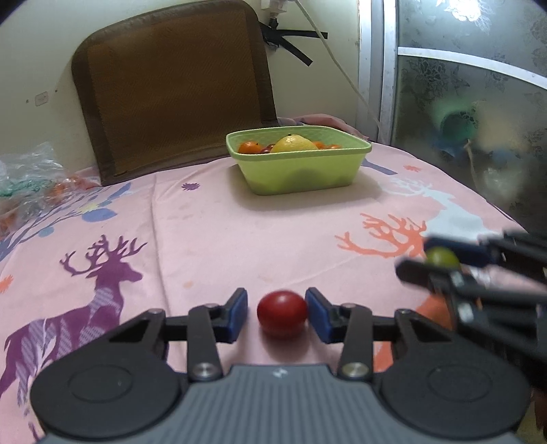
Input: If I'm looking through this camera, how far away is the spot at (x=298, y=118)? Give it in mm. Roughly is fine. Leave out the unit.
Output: 550
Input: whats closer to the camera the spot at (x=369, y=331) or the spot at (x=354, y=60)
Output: spot at (x=369, y=331)
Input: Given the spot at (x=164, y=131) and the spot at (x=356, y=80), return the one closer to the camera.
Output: spot at (x=164, y=131)
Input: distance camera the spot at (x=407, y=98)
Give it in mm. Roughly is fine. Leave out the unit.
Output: 514
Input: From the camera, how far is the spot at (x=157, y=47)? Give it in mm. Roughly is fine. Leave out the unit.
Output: 338
